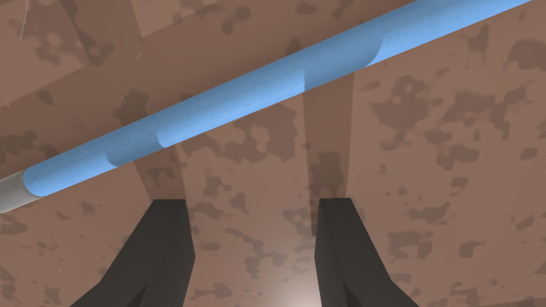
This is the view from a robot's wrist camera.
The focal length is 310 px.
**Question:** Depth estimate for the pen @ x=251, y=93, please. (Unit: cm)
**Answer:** 5.9 centimetres.

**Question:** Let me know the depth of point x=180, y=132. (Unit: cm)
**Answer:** 6.3 centimetres.

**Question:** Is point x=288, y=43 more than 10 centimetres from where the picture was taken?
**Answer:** No.

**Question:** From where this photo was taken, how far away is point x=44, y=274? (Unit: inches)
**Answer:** 3.7 inches.

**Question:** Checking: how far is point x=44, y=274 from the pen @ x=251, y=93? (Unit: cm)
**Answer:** 8.7 centimetres.

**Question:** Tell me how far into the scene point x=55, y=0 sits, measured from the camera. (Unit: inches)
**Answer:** 2.3 inches.

